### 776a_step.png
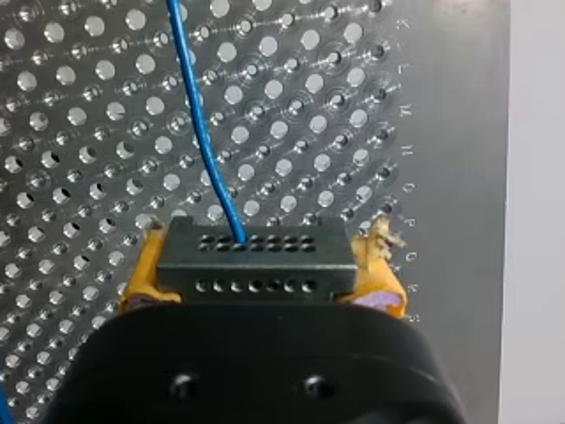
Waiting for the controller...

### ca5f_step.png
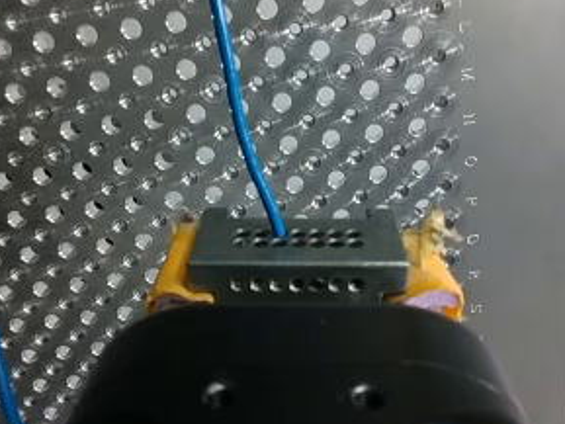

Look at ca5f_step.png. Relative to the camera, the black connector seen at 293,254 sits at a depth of 11.8 centimeters.
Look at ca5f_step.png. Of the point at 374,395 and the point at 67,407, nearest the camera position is the point at 374,395.
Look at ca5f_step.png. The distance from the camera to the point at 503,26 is 24.8 centimeters.
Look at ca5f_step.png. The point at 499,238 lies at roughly 28.6 centimeters from the camera.
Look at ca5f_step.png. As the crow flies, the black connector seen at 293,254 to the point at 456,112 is 17.3 centimeters.
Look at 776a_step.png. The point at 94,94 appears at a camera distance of 26.3 centimeters.
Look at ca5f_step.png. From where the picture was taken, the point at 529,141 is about 26.7 centimeters away.
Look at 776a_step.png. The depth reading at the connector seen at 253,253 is 11.9 centimeters.
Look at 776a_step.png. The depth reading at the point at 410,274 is 30.0 centimeters.
